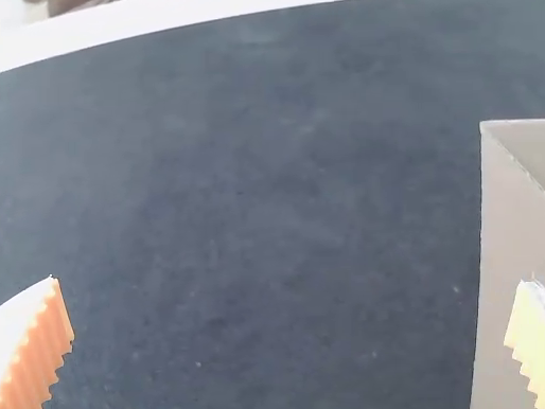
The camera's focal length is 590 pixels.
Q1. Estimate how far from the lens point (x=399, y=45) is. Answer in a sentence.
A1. That's 0.613 m.

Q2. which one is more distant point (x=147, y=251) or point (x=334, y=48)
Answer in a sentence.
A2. That would be point (x=334, y=48).

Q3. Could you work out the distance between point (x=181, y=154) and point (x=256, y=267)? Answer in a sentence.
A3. It comes to 0.142 m.

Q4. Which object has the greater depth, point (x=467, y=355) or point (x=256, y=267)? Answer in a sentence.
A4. Point (x=256, y=267) is the more distant one.

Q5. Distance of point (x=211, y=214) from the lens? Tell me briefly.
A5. Approximately 0.425 m.

